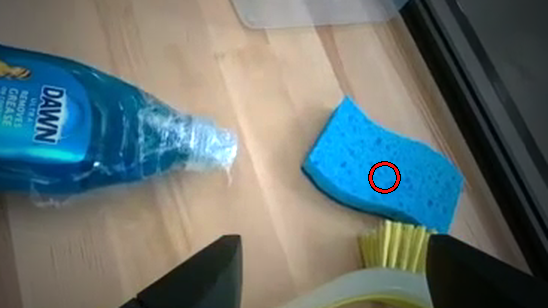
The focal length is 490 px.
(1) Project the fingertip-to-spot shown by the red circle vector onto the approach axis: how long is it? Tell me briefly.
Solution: The spot shown by the red circle: 20.1cm.
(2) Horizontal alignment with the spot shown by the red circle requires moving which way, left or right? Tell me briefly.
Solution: Right!
